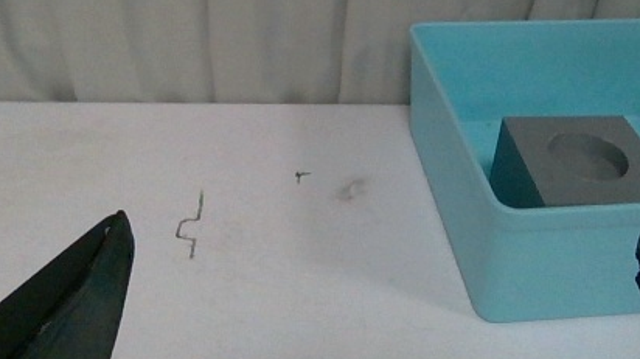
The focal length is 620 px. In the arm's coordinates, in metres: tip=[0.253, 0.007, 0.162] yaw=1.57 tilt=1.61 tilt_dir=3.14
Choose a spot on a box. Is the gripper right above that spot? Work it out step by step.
Box: at (532, 263)
Where the gripper would land: below the picture
Error right in the picture ~ 0.124 m
Error up in the picture ~ 0.188 m
Picture right, in the arm's axes = (cos(yaw), sin(yaw)) = (cos(1.57), sin(1.57)) = (0.001, 1.000)
Picture up, in the arm's axes = (-sin(yaw), cos(yaw)) = (-1.000, 0.001)
Move = error right * picture right + error up * picture up = 0.124 * (0.001, 1.000) + 0.188 * (-1.000, 0.001) = (-0.188, 0.124) m
Goal = tip + move = (0.253, 0.007) + (-0.188, 0.124) = (0.065, 0.131) m
Length of the move = sqrt((-0.188)**2 + 0.124**2) = 0.225 m
Lined up (within 0.02 m)? 0.225 >= 0.02, so no
